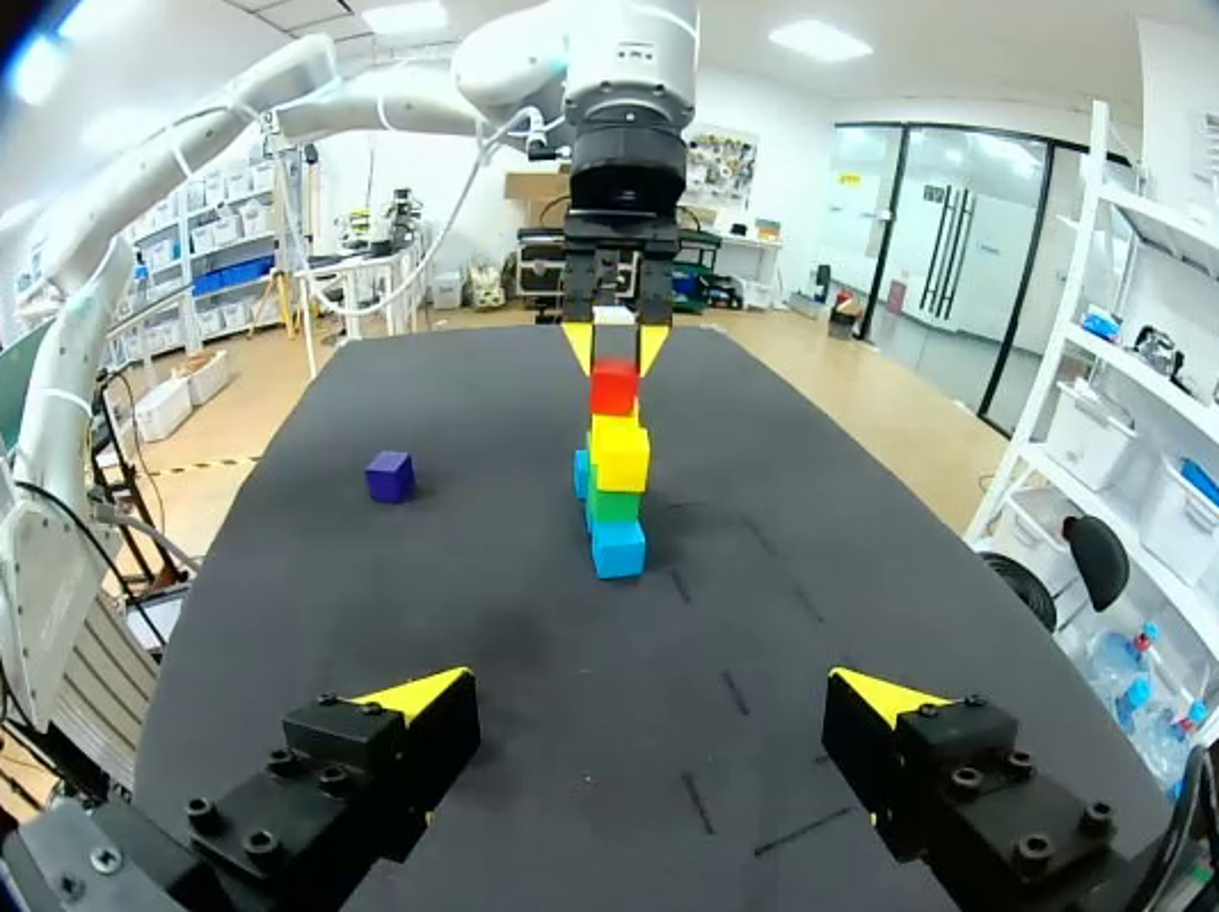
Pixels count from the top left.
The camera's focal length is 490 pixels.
> I'm curious how wide the yellow cube at (620, 444) is.
Approximately 3.6 centimeters.
> In this picture, how far from the camera is the purple cube at (392, 472)?
Approximately 33.7 centimeters.
> Tell me the distance between the camera and the yellow cube at (620, 444).
Approximately 29.1 centimeters.
